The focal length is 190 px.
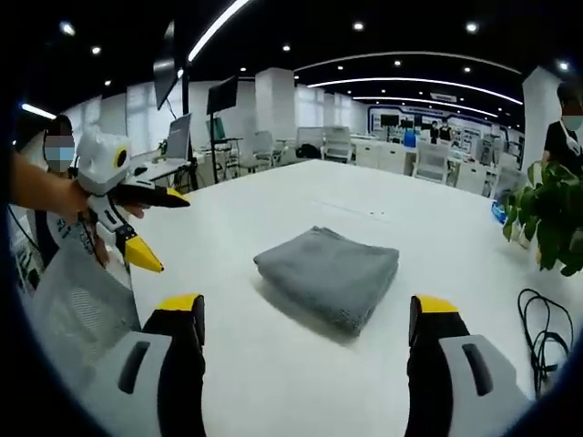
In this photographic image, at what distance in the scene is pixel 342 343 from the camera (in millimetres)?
197

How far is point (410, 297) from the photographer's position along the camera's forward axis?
0.250 meters

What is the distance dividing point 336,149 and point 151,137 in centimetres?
403.0

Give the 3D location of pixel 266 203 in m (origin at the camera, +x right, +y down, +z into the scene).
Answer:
(-0.110, -0.031, 0.613)

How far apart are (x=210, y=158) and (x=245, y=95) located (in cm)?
348.5

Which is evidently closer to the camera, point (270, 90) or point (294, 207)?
point (294, 207)

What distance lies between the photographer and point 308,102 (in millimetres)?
5471

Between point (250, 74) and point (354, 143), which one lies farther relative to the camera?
point (250, 74)

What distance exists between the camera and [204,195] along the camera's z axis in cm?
71.7

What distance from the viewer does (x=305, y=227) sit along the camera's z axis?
468mm

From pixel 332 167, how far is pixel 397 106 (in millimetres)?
6288

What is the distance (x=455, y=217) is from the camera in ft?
1.590

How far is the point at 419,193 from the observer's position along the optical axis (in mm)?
684

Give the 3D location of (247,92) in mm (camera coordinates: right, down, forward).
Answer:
(-1475, -3324, 4429)

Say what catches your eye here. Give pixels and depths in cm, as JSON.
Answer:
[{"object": "towel", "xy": [329, 275], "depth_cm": 26.0}]

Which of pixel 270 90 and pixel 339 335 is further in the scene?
pixel 270 90

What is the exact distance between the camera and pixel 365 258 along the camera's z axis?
0.942 ft

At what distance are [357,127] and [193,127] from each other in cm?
512.3
